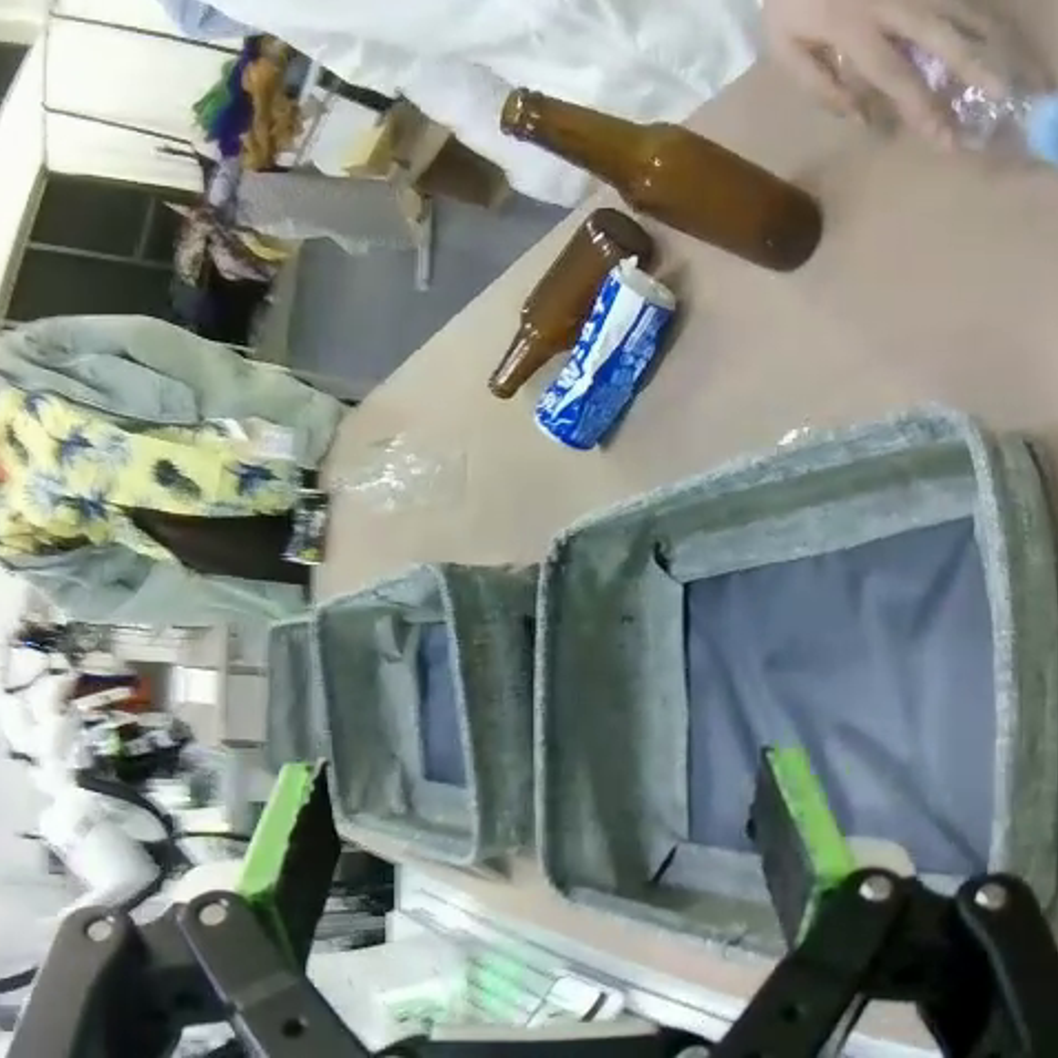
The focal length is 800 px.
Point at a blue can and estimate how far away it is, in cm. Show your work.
Location: (605, 357)
Edges: (563, 443), (652, 279)
Apparent size = √((652 − 563)² + (443 − 279)²) = 187 px
Real size ≈ 13.1 cm
Depth = focal length × real size ÷ apparent size = 800 × 13.1 ÷ 187 = 56.0 cm
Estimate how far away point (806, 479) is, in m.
0.340
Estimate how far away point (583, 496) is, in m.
0.601
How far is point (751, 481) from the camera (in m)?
0.356
